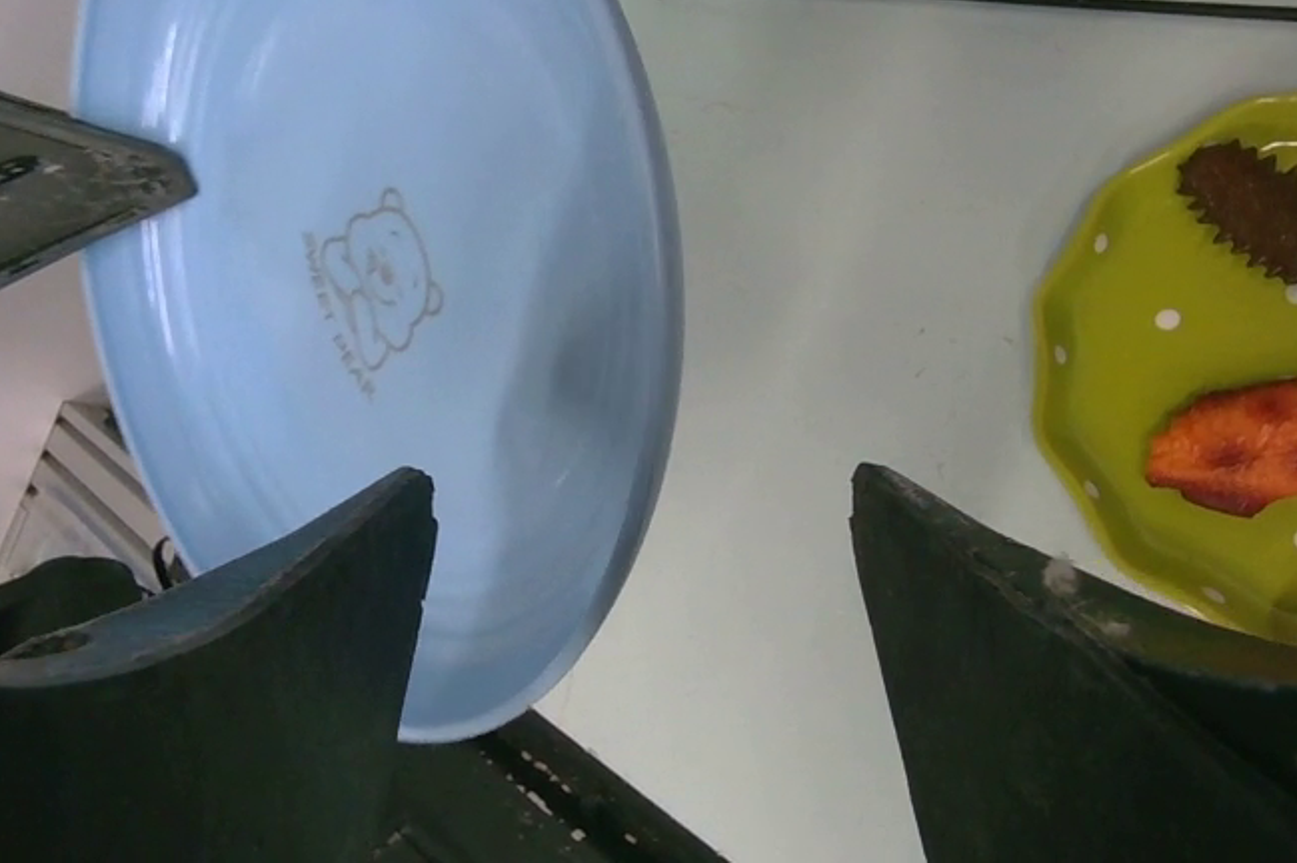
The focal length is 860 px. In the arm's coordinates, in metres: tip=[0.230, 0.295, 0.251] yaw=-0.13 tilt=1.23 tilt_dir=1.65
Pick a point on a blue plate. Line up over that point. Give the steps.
Blue plate: pixel (398, 304)
Going straight down, the gripper lands at: (641, 486)
Error right in the image ≈ -0.064 m
Error up in the image ≈ 0.047 m
Image right, in the arm's axes = (cos(yaw), sin(yaw)) = (cos(-0.13), sin(-0.13)) = (0.992, -0.130)
Image up, in the arm's axes = (-sin(yaw), cos(yaw)) = (0.130, 0.992)
Move = error right · image right + error up · image up = -0.064 · (0.992, -0.130) + 0.047 · (0.130, 0.992) = (-0.057, 0.055) m
New position = tip + move = (0.230, 0.295) + (-0.057, 0.055) = (0.173, 0.350) m
Length of the move = √((-0.057)² + 0.055²) = 0.079 m
Already lined up (within 0.02 m)? 0.079 ≥ 0.02, so no
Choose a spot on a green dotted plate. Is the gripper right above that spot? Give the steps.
Green dotted plate: pixel (1170, 324)
Going straight down, the gripper lands at: (641, 486)
Error right in the image ≈ 0.093 m
Error up in the image ≈ 0.084 m
Image right, in the arm's axes = (cos(yaw), sin(yaw)) = (cos(-0.13), sin(-0.13)) = (0.992, -0.130)
Image up, in the arm's axes = (-sin(yaw), cos(yaw)) = (0.130, 0.992)
Move = error right · image right + error up · image up = 0.093 · (0.992, -0.130) + 0.084 · (0.130, 0.992) = (0.103, 0.071) m
New position = tip + move = (0.230, 0.295) + (0.103, 0.071) = (0.333, 0.366) m
Length of the move = √(0.103² + 0.071²) = 0.125 m
Lined up (within 0.02 m)? 0.125 ≥ 0.02, so no
